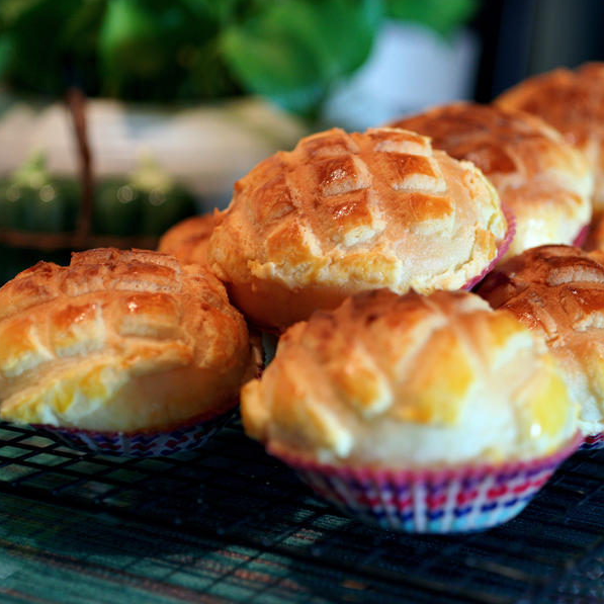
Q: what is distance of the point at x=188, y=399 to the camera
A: Approx. 48 centimetres
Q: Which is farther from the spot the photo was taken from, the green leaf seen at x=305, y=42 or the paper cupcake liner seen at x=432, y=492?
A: The green leaf
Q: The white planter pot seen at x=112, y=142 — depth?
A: Approx. 74 centimetres
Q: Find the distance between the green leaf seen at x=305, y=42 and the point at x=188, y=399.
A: Approx. 34 centimetres
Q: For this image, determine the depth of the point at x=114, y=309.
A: Approx. 48 centimetres
